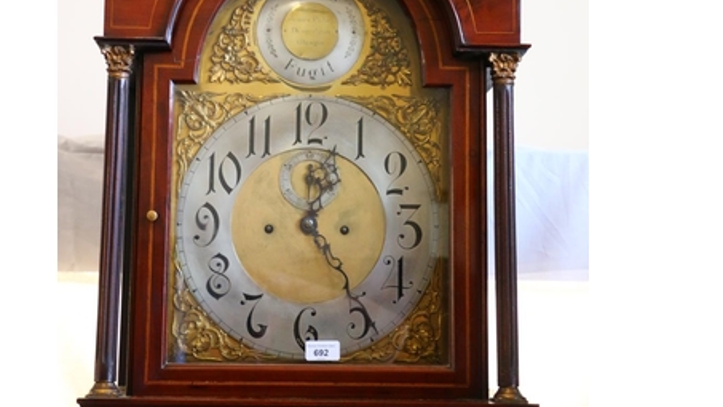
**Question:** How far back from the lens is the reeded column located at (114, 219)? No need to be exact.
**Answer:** 182 cm or so.

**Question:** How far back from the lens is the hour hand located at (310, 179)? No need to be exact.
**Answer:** 187 cm or so.

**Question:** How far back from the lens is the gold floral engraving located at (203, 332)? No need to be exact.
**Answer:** 184 cm or so.

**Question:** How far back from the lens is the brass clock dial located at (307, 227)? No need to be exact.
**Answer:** 187 cm or so.

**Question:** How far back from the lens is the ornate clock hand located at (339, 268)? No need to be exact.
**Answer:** 186 cm or so.

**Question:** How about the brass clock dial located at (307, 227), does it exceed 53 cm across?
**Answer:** No

